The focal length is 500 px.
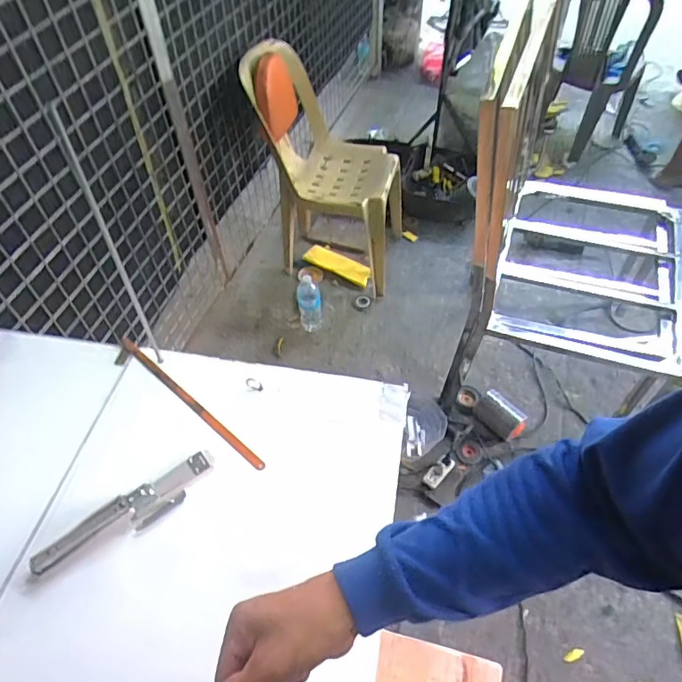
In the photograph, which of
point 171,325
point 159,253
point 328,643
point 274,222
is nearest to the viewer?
point 328,643

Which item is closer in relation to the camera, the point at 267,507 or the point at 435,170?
the point at 267,507

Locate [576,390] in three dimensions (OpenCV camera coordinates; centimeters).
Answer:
(79.5, 16.7, 169.5)

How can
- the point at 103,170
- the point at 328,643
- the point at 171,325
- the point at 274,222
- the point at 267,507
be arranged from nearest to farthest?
the point at 328,643 < the point at 267,507 < the point at 103,170 < the point at 171,325 < the point at 274,222

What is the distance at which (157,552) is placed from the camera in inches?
22.27

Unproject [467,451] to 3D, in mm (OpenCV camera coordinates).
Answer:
(394, 344, 1564)

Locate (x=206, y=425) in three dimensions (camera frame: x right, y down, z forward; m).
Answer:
(-0.177, 0.111, 0.662)

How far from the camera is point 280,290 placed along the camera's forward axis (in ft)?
6.881

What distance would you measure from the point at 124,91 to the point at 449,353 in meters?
1.245

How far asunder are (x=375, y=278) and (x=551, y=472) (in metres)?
1.591

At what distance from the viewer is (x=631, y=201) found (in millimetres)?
1493

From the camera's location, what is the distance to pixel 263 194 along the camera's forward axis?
208.8cm

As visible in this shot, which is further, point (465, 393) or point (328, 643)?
point (465, 393)

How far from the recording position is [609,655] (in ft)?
4.088

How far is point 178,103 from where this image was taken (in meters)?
1.353

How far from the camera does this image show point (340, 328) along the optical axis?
6.148ft

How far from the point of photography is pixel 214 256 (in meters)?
1.766

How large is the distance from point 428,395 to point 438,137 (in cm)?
133.2

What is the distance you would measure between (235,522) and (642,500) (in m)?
0.426

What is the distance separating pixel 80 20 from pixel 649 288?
146.8 cm

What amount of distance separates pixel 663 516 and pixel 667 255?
1323 millimetres

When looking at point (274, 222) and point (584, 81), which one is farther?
point (584, 81)

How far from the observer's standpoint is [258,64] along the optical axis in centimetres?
158.7
